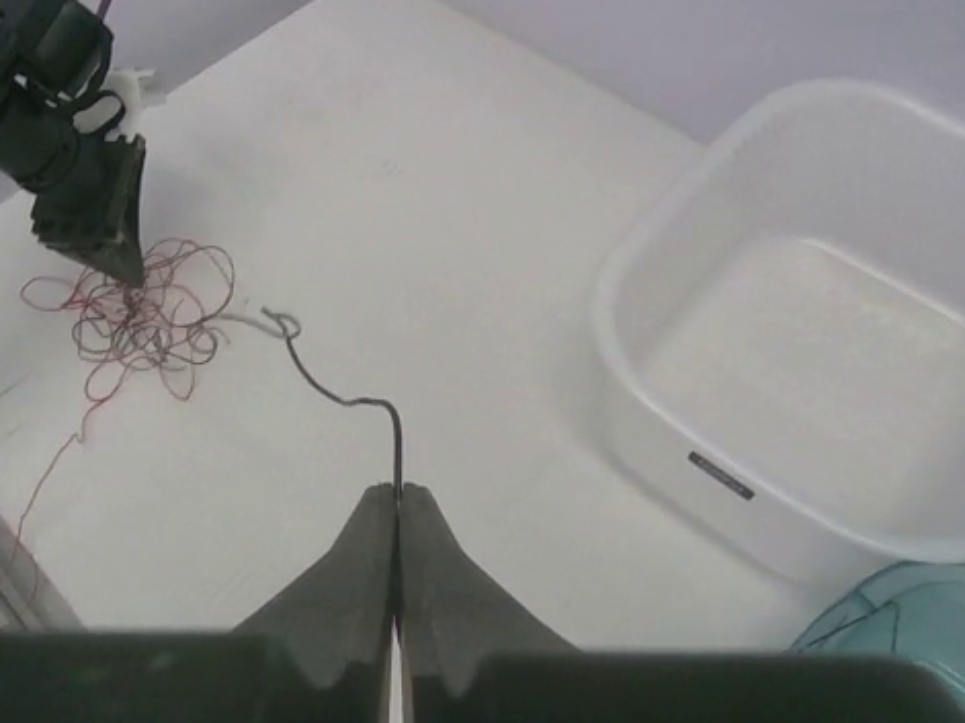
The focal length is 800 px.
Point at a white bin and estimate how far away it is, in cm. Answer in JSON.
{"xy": [822, 320], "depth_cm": 66.7}
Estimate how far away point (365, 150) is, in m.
0.815
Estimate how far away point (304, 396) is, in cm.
67.5
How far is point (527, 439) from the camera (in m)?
0.639
